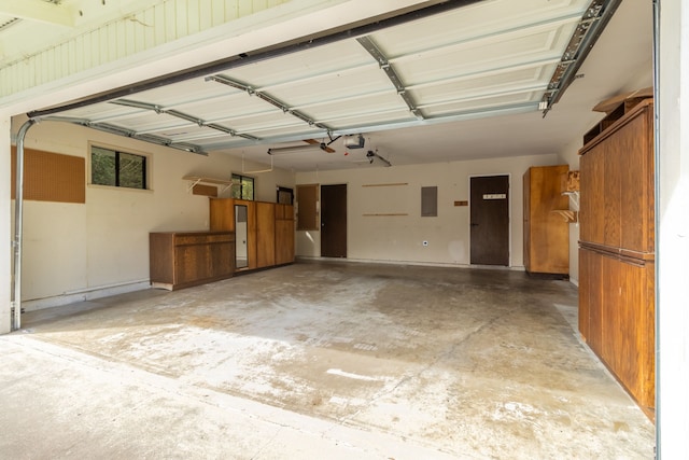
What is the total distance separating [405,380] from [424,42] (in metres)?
2.48

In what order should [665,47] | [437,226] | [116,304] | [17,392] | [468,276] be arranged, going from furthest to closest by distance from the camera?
[437,226]
[468,276]
[116,304]
[17,392]
[665,47]

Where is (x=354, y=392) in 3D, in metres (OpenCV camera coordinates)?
(0.07, 1.06, 2.09)

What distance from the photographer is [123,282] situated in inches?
204

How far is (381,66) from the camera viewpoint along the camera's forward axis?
2656 mm

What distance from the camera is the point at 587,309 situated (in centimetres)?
283

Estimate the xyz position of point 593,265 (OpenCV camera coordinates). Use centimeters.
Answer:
(206, 29, 264)

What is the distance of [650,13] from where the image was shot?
2215 millimetres

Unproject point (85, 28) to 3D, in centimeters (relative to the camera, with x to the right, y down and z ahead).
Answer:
(-198, -154, 245)

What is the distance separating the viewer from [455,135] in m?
5.46

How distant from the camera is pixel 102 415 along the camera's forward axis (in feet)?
6.12

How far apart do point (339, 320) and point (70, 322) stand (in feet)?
10.0

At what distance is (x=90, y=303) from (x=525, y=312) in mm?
5855

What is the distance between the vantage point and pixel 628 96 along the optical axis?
2.10 metres

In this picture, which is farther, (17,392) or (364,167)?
(364,167)

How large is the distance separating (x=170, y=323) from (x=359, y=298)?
247 cm

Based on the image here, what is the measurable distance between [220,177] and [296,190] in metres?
3.07

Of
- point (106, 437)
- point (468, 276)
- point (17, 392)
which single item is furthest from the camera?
point (468, 276)

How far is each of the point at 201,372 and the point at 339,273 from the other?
194 inches

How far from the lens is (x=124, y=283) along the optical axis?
519 centimetres

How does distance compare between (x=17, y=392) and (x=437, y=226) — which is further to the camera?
(x=437, y=226)

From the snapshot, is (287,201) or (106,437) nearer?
(106,437)

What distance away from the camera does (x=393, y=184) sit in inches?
340
